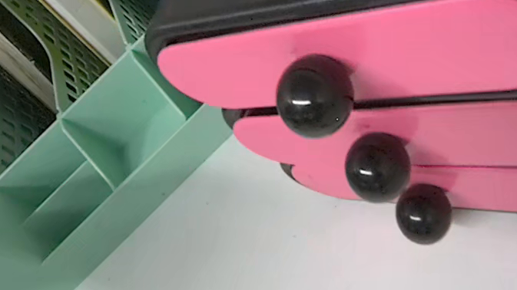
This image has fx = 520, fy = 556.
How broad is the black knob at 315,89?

The estimated width of the black knob at 315,89 is 2.9 centimetres.

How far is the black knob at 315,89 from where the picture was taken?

Looking through the camera, the black knob at 315,89 is about 19.5 centimetres away.

